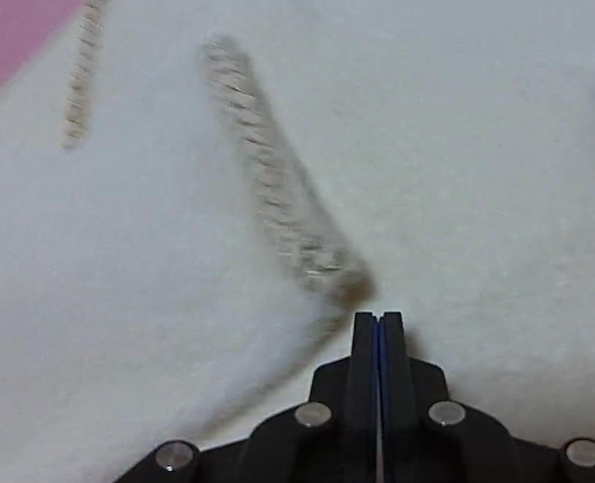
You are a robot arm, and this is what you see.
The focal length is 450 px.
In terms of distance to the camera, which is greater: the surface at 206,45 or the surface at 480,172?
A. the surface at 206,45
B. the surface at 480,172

A

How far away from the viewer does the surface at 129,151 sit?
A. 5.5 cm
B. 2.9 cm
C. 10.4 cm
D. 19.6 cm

D

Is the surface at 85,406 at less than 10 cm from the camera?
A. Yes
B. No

B

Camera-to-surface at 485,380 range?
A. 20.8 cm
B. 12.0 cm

B

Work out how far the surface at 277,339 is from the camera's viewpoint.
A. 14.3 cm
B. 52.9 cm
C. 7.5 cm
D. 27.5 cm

A

